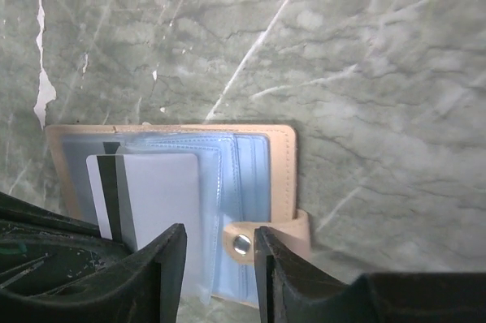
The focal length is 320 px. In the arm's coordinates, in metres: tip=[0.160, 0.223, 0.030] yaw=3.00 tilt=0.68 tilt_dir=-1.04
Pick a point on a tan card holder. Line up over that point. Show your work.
Tan card holder: at (289, 222)
Going straight down, the gripper lands at: (239, 216)
Offset right in the image ≈ 0.025 m
Offset up in the image ≈ 0.002 m
Image right, in the arm's axes = (cos(yaw), sin(yaw)) = (cos(3.00), sin(3.00)) = (-0.990, 0.141)
Image up, in the arm's axes = (-sin(yaw), cos(yaw)) = (-0.141, -0.990)
Move = offset right · image right + offset up · image up = 0.025 · (-0.990, 0.141) + 0.002 · (-0.141, -0.990) = (-0.025, 0.002) m
Goal = tip + move = (0.160, 0.223) + (-0.025, 0.002) = (0.135, 0.225) m
Distance to move = √((-0.025)² + 0.002²) = 0.025 m
Lined up already (within 0.02 m)? 0.025 ≥ 0.02, so no
